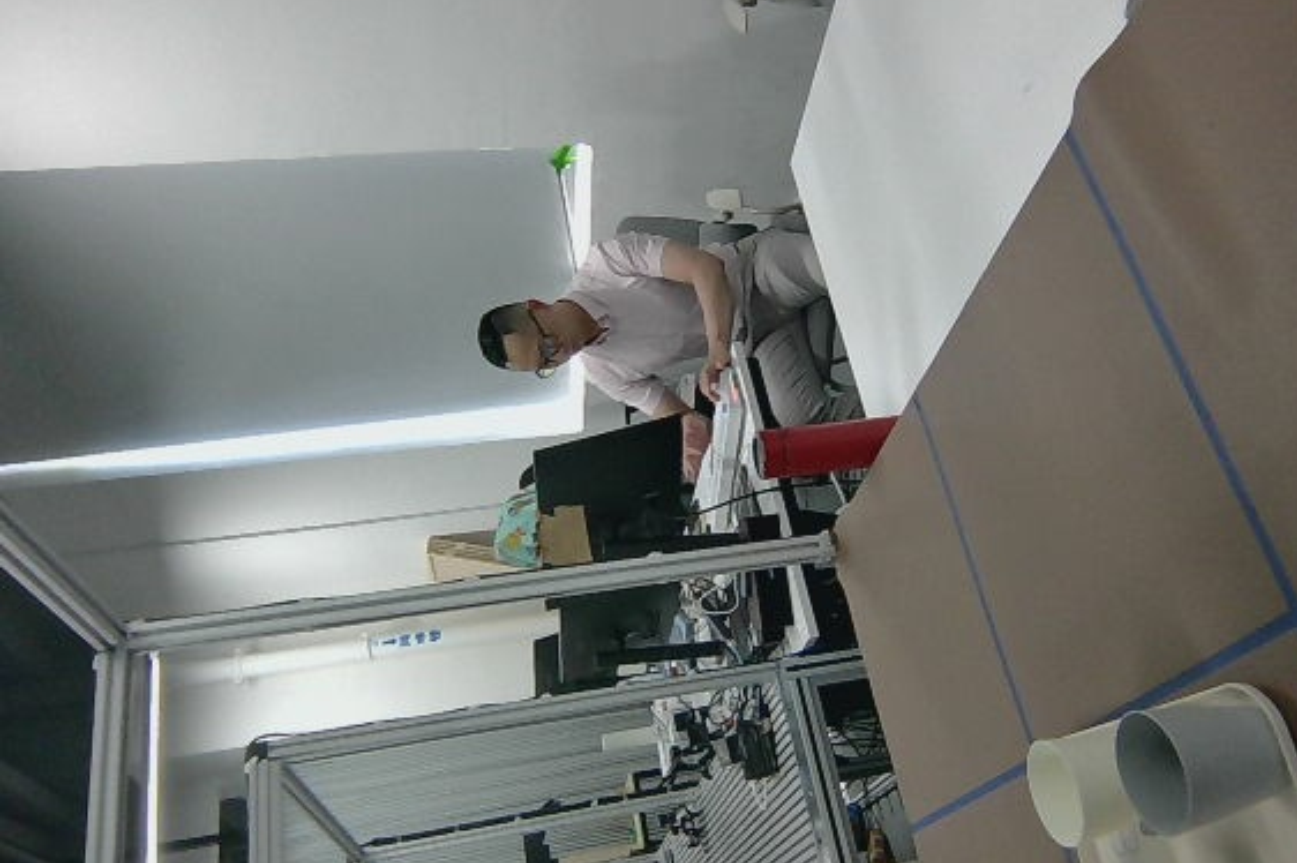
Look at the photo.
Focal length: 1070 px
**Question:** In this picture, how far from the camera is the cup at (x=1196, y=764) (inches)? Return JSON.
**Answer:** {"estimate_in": 24.9}

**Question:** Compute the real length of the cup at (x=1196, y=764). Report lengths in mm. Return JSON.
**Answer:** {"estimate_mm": 98}

